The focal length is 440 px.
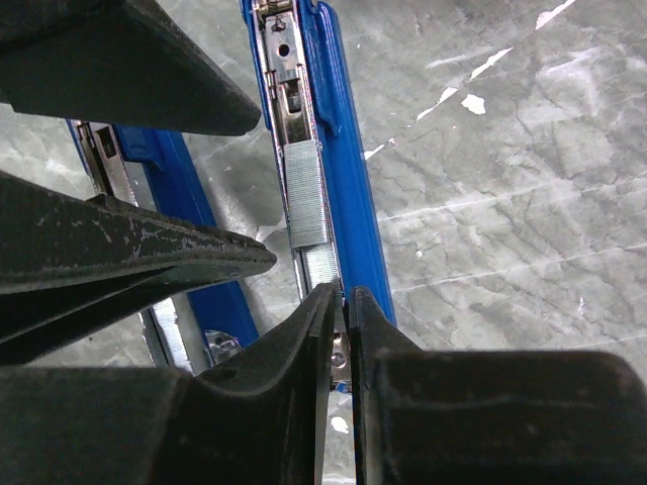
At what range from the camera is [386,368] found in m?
0.03

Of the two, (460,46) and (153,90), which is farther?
(460,46)

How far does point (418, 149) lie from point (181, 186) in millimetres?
97

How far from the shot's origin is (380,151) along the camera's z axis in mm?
170

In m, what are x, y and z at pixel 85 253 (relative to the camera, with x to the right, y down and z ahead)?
(-0.038, 0.002, 0.074)

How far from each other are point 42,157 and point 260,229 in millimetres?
109

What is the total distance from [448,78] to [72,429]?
0.531 ft

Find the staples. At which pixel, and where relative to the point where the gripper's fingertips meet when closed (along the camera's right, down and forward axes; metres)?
(307, 203), offset (-0.011, -0.031, -0.002)

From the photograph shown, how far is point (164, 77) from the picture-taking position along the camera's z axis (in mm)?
121

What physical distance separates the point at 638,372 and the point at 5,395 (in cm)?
19.0

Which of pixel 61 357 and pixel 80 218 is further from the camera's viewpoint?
pixel 61 357

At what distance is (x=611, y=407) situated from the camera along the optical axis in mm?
30

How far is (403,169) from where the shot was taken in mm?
169

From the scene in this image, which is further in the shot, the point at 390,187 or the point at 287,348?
the point at 390,187

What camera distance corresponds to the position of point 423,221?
0.17 metres

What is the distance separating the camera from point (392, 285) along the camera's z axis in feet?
0.57

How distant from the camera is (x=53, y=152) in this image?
0.21m

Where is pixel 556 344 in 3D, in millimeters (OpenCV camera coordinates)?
(90, 39, 162)
